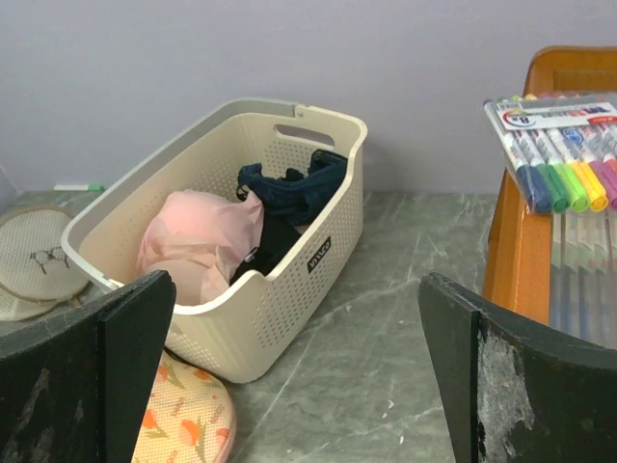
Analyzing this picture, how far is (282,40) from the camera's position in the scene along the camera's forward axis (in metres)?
0.608

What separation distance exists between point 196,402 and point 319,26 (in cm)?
51.8

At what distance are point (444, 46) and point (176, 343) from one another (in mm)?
524

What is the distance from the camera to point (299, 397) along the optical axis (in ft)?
1.712

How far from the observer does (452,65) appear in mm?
586

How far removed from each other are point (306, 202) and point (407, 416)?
12.44 inches

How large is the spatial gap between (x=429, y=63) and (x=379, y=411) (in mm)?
471

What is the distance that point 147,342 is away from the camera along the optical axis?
0.126m

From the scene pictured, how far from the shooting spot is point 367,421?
1.613 ft

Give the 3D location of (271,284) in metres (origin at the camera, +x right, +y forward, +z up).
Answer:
(-0.040, 0.455, -0.057)

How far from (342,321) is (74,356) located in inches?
20.47

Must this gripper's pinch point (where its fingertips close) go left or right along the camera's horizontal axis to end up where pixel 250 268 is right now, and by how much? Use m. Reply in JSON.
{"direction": "left", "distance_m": 0.069}

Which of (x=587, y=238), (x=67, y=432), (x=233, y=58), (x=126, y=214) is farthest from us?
(x=233, y=58)

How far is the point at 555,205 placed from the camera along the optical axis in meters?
0.281

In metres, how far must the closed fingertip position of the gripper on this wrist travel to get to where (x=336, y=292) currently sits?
0.484

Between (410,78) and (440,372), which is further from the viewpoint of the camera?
(410,78)

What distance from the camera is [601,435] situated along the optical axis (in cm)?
5.7

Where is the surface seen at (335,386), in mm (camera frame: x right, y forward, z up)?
(35, 526, -194)

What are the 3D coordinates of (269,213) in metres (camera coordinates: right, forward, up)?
(-0.060, 0.648, 0.028)

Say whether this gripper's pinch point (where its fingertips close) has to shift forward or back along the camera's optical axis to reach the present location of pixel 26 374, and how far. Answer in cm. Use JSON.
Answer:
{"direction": "back", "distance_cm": 7.6}

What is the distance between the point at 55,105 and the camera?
2.541 feet

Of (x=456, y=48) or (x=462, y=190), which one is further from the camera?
(x=462, y=190)

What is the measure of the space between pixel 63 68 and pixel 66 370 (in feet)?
2.611

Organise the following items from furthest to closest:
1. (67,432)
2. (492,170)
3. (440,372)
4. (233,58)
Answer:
(492,170)
(233,58)
(440,372)
(67,432)

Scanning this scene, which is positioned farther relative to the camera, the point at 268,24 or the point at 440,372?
the point at 268,24

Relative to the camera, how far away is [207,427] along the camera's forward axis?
46.7 cm

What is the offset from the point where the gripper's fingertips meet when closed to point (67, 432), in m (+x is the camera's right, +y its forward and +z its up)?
(-0.045, -0.064, -0.023)
